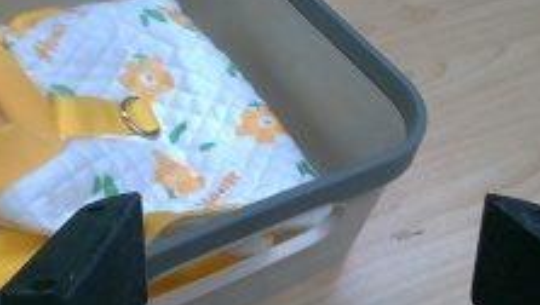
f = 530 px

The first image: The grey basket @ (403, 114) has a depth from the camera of 22 cm.
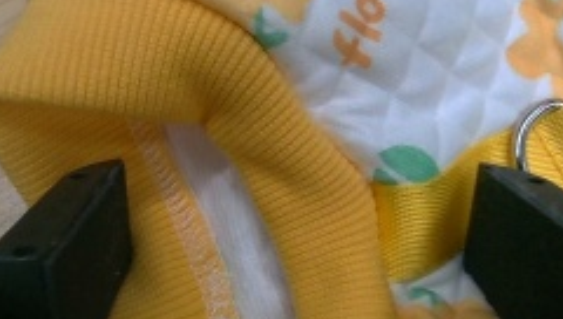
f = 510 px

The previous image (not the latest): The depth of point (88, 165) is 21 cm.
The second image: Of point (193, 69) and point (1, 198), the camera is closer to point (193, 69).
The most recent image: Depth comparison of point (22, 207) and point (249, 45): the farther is point (22, 207).
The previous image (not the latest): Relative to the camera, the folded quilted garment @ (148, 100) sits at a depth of 28 cm.
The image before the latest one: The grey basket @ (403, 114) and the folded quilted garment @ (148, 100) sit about 14 cm from each other.
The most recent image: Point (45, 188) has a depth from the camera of 8 cm.
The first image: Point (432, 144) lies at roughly 34 cm from the camera.
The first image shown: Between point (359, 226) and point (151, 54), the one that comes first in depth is point (359, 226).
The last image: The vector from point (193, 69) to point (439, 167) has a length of 5 cm.
